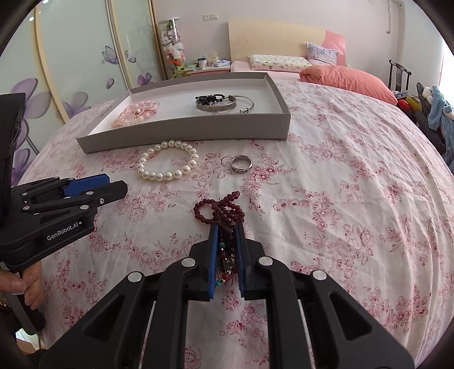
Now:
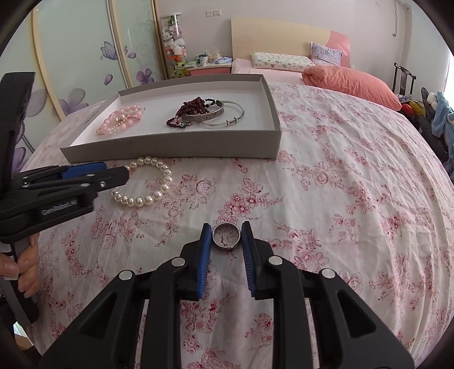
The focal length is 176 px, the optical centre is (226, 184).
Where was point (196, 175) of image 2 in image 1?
[219, 153]
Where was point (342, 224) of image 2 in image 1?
[348, 188]
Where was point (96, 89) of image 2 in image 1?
[98, 92]
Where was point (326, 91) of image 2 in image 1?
[324, 87]
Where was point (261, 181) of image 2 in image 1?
[276, 156]
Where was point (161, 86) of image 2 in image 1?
[171, 84]
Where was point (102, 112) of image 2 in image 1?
[115, 108]
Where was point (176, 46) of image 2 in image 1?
[175, 50]
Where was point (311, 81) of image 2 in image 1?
[308, 80]
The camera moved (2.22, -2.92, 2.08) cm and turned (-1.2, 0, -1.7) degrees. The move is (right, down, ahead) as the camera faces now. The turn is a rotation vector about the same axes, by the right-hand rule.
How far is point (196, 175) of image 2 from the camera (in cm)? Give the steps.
In image 1: (219, 153)
Lens distortion: small
With the camera's turn undone = (219, 153) rotated by (1.2, 0, 1.7) degrees = (220, 149)
Shift in y = 149 - 175 = -26 px
Pixels from centre = 149 - 184 = -35 px
Depth = (focal length * move down - pixels from centre * move ahead) / shift = (176 * (-2.92) - (-35) * 2.08) / (-26) = (-513.92 - (-72.8)) / (-26) = -441.12 / (-26) = 17.0 cm
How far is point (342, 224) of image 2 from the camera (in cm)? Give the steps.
In image 1: (348, 188)
Lens distortion: too large to triangulate
Depth ≈ 12.2 cm
